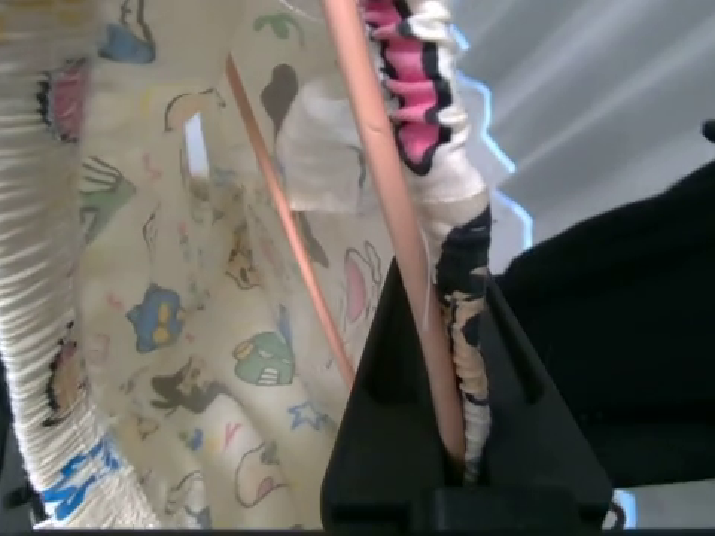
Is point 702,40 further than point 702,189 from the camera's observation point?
Yes

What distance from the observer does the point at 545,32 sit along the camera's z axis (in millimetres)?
1195

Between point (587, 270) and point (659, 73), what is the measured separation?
62.2 cm

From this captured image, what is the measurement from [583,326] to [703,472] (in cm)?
22.7

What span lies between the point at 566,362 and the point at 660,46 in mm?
813

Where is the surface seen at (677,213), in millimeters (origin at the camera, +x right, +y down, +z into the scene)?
(377, -64, 539)

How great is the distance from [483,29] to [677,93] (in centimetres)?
57.2

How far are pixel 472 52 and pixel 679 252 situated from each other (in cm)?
107.5

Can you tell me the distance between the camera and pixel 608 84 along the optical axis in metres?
1.074

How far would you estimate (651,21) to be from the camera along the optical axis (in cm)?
95.2

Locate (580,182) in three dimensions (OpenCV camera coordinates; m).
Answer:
(0.573, -0.220, 1.199)

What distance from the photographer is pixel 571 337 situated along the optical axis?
21.34 inches

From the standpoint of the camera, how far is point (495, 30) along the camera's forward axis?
1.286 m

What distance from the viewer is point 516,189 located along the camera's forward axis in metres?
1.375

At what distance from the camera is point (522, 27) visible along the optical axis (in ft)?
4.066

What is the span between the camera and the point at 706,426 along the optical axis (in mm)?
333

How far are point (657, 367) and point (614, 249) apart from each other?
0.237m

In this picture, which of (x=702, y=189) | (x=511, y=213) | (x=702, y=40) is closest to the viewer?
(x=702, y=189)

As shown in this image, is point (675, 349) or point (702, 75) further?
point (702, 75)

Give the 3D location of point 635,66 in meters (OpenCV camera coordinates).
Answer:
(0.608, -0.442, 1.006)

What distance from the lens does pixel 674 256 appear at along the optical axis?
485 mm

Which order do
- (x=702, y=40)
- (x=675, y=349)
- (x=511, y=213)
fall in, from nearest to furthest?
(x=675, y=349) < (x=702, y=40) < (x=511, y=213)

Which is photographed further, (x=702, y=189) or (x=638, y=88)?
(x=638, y=88)
